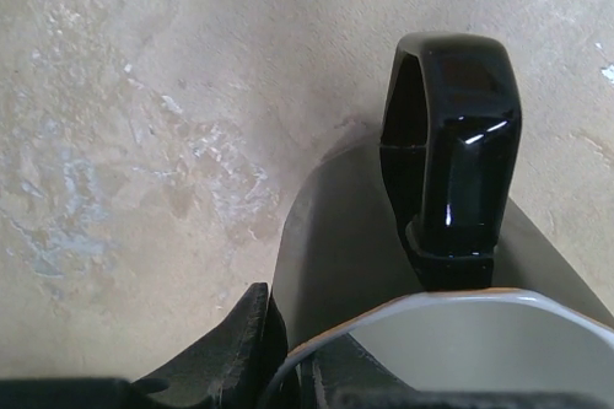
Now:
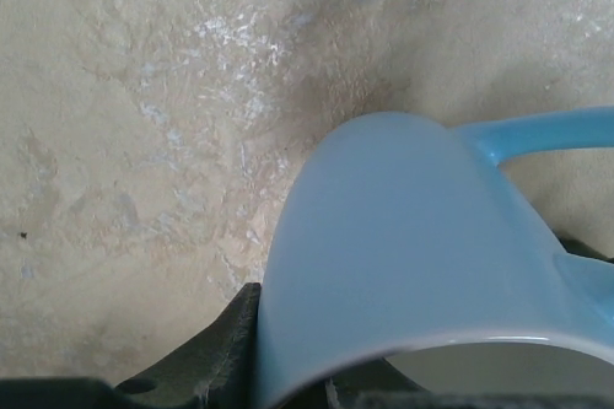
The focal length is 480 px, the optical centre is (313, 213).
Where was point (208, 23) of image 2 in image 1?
out of view
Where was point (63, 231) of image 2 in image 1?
out of view
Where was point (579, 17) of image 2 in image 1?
out of view
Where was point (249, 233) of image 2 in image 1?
[25, 186]
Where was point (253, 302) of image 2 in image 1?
on the gripper
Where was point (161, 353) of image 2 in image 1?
[1, 355]
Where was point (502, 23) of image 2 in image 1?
out of view
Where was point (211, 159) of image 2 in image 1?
out of view
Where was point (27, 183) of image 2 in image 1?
out of view
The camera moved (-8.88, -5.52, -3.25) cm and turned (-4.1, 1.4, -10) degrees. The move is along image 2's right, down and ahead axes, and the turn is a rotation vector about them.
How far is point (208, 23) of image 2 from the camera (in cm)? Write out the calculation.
In image 1: out of view, so can't triangulate
Depth ≈ 16.9 cm
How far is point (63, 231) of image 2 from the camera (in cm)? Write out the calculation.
In image 1: out of view, so can't triangulate
Depth ≈ 22.8 cm
